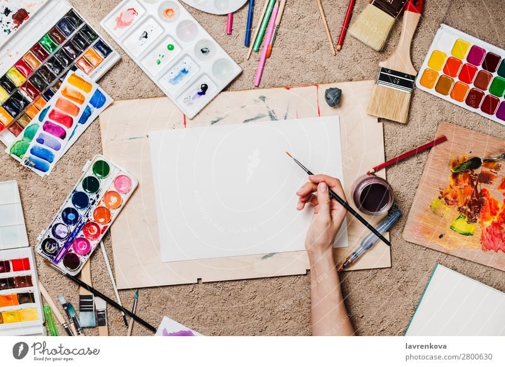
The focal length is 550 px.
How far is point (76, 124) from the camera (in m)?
0.840
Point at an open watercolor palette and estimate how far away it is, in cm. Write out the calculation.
Position in the image: (86, 215)
Edges: (53, 264), (118, 166)
Apparent size = √((118 - 53)² + (264 - 166)²) = 118 px
Physical size ≈ 18.2 cm
Depth = focal length × physical size / apparent size = 550 × 18.2 / 118 = 84.8 cm
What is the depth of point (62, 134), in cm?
83.9
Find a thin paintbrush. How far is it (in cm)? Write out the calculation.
Position in the image: (346, 206)
Edges: (286, 152), (389, 245)
Apparent size = √((389 - 286)² + (245 - 152)²) = 139 px
Physical size ≈ 20.9 cm
Depth = focal length × physical size / apparent size = 550 × 20.9 / 139 = 82.7 cm
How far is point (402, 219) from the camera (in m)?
0.851
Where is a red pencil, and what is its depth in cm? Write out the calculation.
Position in the image: (408, 154)
Edges: (367, 173), (446, 137)
Apparent size = √((446 - 367)² + (173 - 137)²) = 87 px
Physical size ≈ 13.4 cm
Depth = focal length × physical size / apparent size = 550 × 13.4 / 87 = 84.7 cm
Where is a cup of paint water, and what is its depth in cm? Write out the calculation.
Position in the image: (372, 195)
Edges: (355, 181), (390, 208)
Apparent size = √((390 - 355)² + (208 - 181)²) = 44 px
Physical size ≈ 6.6 cm
Depth = focal length × physical size / apparent size = 550 × 6.6 / 44 = 82.5 cm
